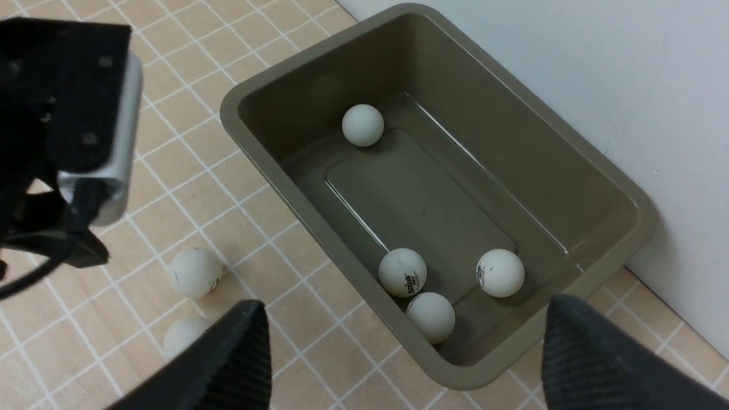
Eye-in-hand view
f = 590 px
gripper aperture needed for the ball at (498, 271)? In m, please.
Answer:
The physical width of the ball at (498, 271) comes out to 0.039 m.
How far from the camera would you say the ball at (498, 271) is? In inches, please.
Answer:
From where the picture was taken, the ball at (498, 271) is about 18.7 in away.
